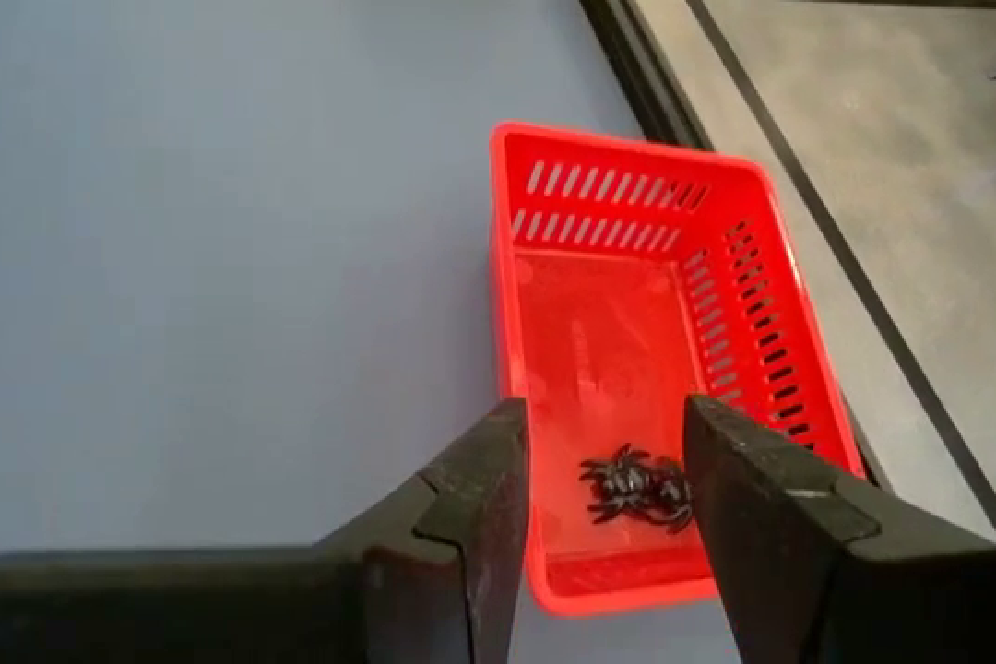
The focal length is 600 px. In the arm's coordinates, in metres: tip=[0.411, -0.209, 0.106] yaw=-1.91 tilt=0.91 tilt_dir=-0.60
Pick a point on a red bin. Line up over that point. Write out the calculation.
Red bin: pixel (768, 332)
Where the gripper would land: (477, 537)
Gap right in the image ≈ 0.097 m
Gap up in the image ≈ 0.073 m
Image right, in the arm's axes = (cos(yaw), sin(yaw)) = (cos(-1.91), sin(-1.91)) = (-0.333, -0.943)
Image up, in the arm's axes = (-sin(yaw), cos(yaw)) = (0.943, -0.333)
Move = gap right × image right + gap up × image up = 0.097 × (-0.333, -0.943) + 0.073 × (0.943, -0.333) = (0.037, -0.116) m
New position = tip + move = (0.411, -0.209) + (0.037, -0.116) = (0.448, -0.325) m
Distance to move = √(0.037² + (-0.116)²) = 0.122 m
Lined up before moving (within 0.02 m)? 0.122 ≥ 0.02, so no
